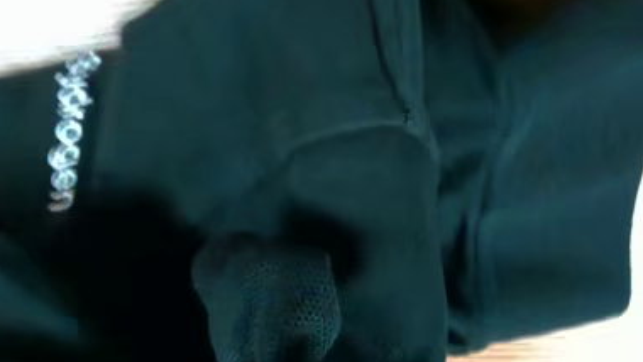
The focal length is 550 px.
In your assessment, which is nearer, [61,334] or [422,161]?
[422,161]

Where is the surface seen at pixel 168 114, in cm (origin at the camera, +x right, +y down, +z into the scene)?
(-5.7, -2.5, 19.9)

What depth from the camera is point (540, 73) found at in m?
0.181

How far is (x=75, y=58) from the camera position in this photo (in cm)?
20.7

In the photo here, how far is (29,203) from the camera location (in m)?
0.230

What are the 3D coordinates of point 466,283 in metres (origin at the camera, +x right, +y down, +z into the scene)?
(0.058, 0.041, 0.224)

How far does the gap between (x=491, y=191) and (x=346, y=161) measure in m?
0.069

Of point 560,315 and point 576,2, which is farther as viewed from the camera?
point 560,315

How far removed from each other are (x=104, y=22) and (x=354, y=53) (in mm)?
97

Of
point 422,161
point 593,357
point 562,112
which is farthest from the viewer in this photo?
point 593,357

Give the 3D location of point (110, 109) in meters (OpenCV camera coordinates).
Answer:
(-0.081, -0.027, 0.205)

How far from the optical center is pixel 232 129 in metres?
0.192

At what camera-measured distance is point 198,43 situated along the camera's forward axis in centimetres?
18.7

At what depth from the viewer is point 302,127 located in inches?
6.84

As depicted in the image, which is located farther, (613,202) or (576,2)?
(613,202)

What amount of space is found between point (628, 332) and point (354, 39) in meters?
0.193

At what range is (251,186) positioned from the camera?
0.195m

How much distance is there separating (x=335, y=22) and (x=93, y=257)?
14.2 centimetres

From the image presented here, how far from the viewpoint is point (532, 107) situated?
0.187 meters

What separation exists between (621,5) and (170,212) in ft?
0.564

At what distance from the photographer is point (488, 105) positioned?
185 mm

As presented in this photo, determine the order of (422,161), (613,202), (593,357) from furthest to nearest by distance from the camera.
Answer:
1. (593,357)
2. (613,202)
3. (422,161)

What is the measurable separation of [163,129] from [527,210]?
0.141 m
